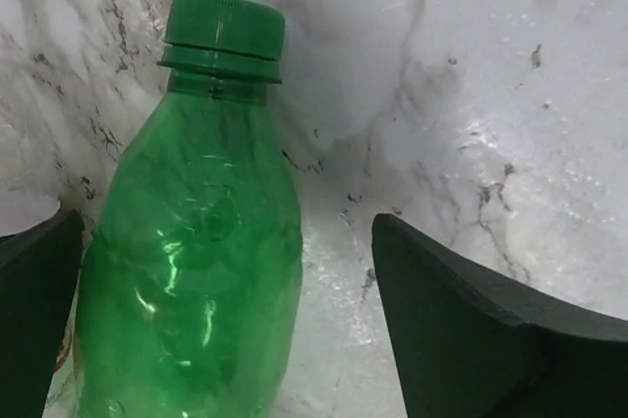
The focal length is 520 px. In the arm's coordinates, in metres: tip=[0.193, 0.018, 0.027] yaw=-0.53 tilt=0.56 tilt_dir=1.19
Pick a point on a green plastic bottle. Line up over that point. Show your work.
Green plastic bottle: at (194, 273)
Going straight down, the gripper lands at: (226, 224)
Offset right in the image: about -0.002 m
Offset up in the image: about 0.006 m, ignoring height (the point only appears below the landing spot because of the viewpoint)
Image right, in the arm's axes = (cos(yaw), sin(yaw)) = (cos(-0.53), sin(-0.53)) = (0.863, -0.506)
Image up, in the arm's axes = (-sin(yaw), cos(yaw)) = (0.506, 0.863)
Move = offset right * image right + offset up * image up = -0.002 * (0.863, -0.506) + 0.006 * (0.506, 0.863) = (0.001, 0.006) m
New position = tip + move = (0.193, 0.018) + (0.001, 0.006) = (0.194, 0.024) m
Length of the move = sqrt(0.001^2 + 0.006^2) = 0.006 m
Lined up already (within 0.02 m)? 0.006 < 0.02, so yes
